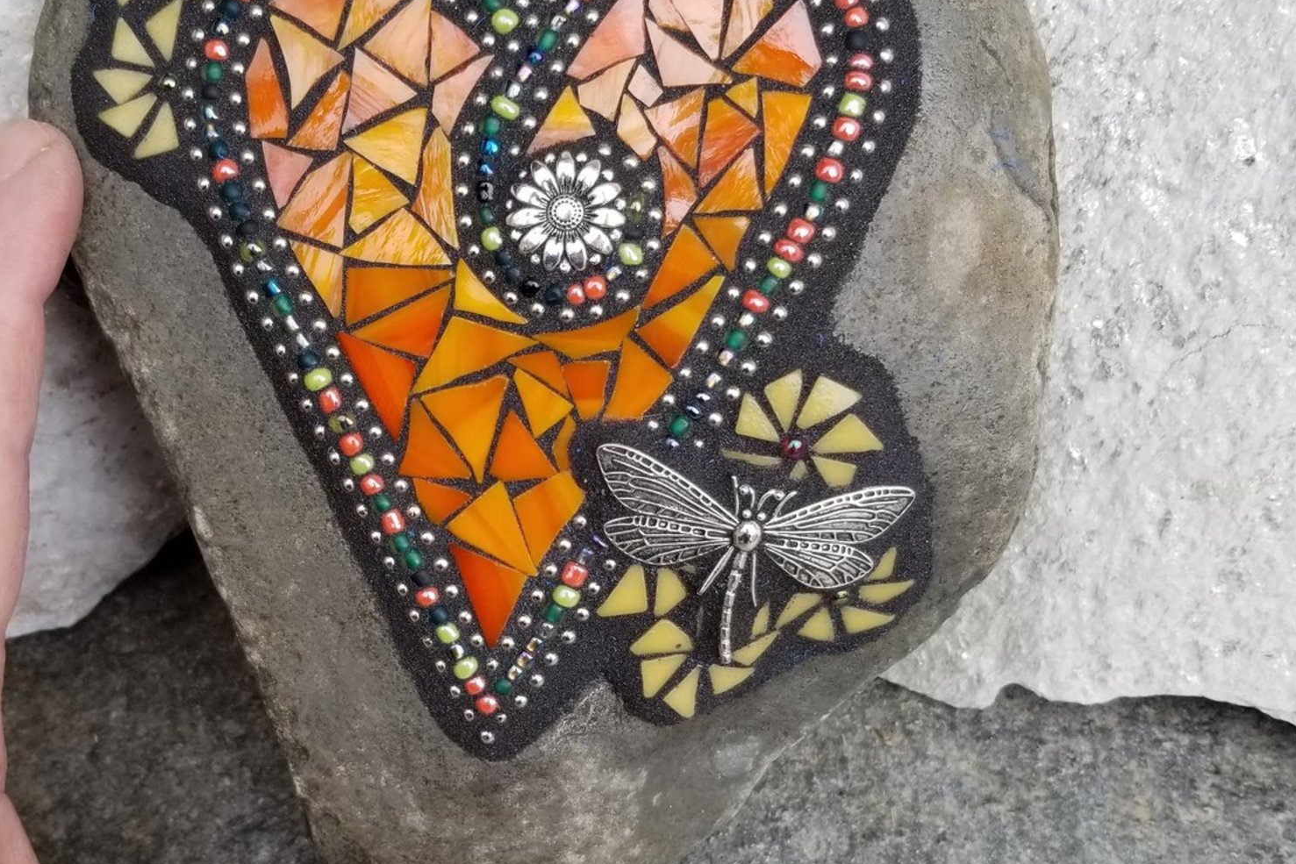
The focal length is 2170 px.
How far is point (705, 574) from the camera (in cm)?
39.9
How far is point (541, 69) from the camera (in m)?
0.392
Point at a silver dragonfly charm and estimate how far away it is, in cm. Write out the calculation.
Pixel: (744, 530)
Edges: (610, 519), (883, 533)
Apparent size = √((883 − 610)² + (533 − 519)²) = 273 px
Actual size ≈ 5.0 cm
Depth = focal length × actual size ÷ apparent size = 2170 × 5.0 ÷ 273 = 39.7 cm
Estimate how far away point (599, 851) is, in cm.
41.8
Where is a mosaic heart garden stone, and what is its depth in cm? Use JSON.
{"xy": [557, 279], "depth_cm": 39.6}
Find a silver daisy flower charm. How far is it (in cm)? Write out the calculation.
Pixel: (566, 213)
Edges: (520, 248), (612, 178)
Apparent size = √((612 − 520)² + (248 − 178)²) = 116 px
Actual size ≈ 2.1 cm
Depth = focal length × actual size ÷ apparent size = 2170 × 2.1 ÷ 116 = 39.3 cm
